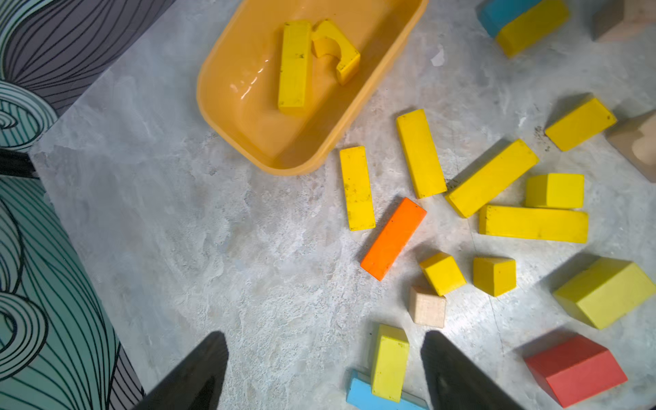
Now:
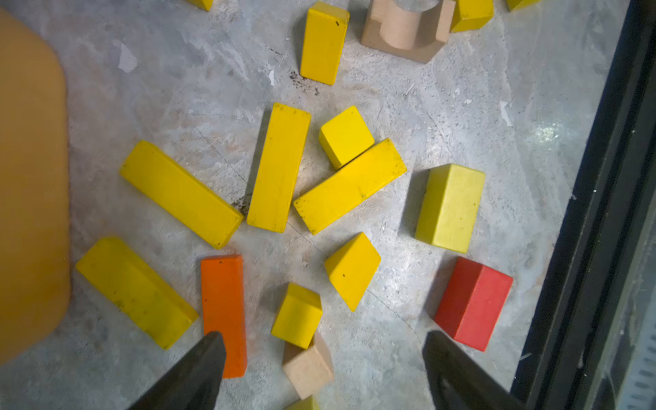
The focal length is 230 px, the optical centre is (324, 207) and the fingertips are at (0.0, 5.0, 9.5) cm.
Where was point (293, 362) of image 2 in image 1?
[425, 297]
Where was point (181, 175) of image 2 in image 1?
[431, 142]
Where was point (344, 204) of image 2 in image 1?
[521, 231]
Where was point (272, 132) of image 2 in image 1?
[504, 155]
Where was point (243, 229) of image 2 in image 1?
[435, 198]
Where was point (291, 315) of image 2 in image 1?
[445, 269]
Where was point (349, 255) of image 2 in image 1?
[495, 266]
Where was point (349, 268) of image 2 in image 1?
[491, 274]
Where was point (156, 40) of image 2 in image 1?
[463, 57]
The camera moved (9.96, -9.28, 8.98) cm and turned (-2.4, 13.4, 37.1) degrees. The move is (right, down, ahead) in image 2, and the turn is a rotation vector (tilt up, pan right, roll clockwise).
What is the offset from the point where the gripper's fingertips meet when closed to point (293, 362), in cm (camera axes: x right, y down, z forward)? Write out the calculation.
Same point in image 1: (425, 297)
Lens distortion: small
With the camera's turn undone = (425, 297) rotated by (2.4, -13.4, -37.1) degrees = (395, 224)
Parallax in y = 224 − 362 = -138 px
Pixels from centre = 224 − 207 = 17 px
Depth = (focal length × move down − pixels from centre × move ahead) ÷ parallax = (230 × (-9.28) − 17 × 8.98) ÷ (-138) = (-2134.4 − 152.66) ÷ (-138) = -2287.06 ÷ (-138) = 16.6 cm
Right of the camera ≈ -2.2 cm
Down from the camera ≈ 10.5 cm
Offset = (right, down, depth) − fingertips = (-2.2, 10.5, 16.6) − (0.0, 5.0, 9.5) = (-2.2, 5.5, 7.1) cm
Is that point where the fingertips would close? no
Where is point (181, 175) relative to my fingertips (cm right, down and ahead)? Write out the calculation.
Same point in image 1: (431, 142)
Lens distortion: small
With the camera's turn undone = (431, 142) rotated by (2.4, -13.4, -37.1) degrees = (316, 102)
Parallax in x = 316 − 181 = 135 px
Pixels from centre = 316 − 324 = -8 px
Depth = (focal length × move right − pixels from centre × move ahead) ÷ parallax = (230 × 9.96 − (-8) × 8.98) ÷ 135 = (2290.8 − (-71.84)) ÷ 135 = 2362.64 ÷ 135 = 17.5 cm
Right of the camera ≈ -10.8 cm
Down from the camera ≈ -2.3 cm
Offset = (right, down, depth) − fingertips = (-10.8, -2.3, 17.5) − (0.0, 5.0, 9.5) = (-10.8, -7.3, 8.0) cm
Is that point where the fingertips would close? no
